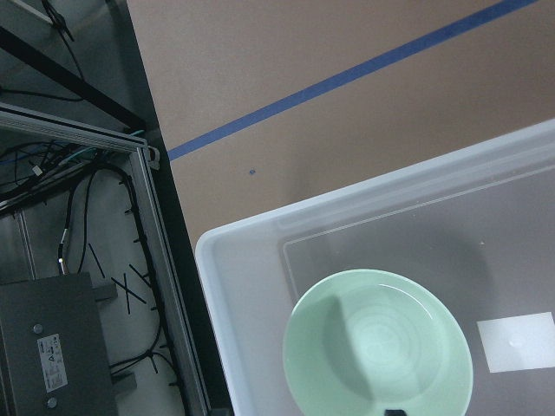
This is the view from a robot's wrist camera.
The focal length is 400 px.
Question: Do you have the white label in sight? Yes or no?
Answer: yes

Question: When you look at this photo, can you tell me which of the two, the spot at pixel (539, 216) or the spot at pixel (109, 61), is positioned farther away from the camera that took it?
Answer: the spot at pixel (109, 61)

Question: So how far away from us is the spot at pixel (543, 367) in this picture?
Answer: 26.1 centimeters

